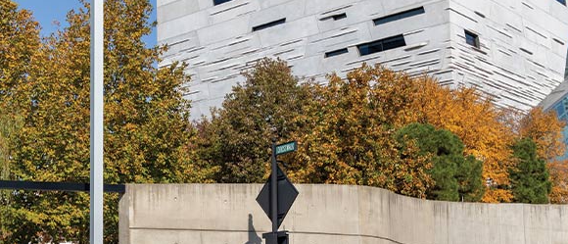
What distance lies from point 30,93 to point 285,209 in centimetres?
1841

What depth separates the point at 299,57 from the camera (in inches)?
2944

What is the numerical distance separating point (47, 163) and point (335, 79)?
520 inches

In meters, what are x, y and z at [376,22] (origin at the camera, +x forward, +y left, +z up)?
(70.44, -7.35, 7.92)

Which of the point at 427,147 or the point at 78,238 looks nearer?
the point at 78,238

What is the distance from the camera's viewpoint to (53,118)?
2970cm

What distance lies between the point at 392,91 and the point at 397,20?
105 feet

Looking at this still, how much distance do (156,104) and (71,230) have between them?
5561 millimetres

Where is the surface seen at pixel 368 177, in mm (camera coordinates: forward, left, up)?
(33149, -3195, -2105)

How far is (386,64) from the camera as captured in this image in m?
68.8

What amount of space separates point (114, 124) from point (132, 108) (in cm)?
93

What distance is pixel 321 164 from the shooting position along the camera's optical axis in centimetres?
3358

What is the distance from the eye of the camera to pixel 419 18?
67110 millimetres

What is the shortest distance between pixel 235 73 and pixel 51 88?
155 ft

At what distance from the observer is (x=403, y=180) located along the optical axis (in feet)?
114

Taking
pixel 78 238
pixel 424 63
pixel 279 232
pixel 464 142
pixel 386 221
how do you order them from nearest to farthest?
pixel 279 232 < pixel 386 221 < pixel 78 238 < pixel 464 142 < pixel 424 63

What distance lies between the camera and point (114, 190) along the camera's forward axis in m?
15.6

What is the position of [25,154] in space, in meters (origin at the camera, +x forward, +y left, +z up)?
(30.25, 8.85, -1.11)

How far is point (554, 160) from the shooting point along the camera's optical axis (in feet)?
193

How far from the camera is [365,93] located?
1422 inches

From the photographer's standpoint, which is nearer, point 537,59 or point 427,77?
point 427,77

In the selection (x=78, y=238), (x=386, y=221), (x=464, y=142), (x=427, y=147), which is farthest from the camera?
(x=464, y=142)
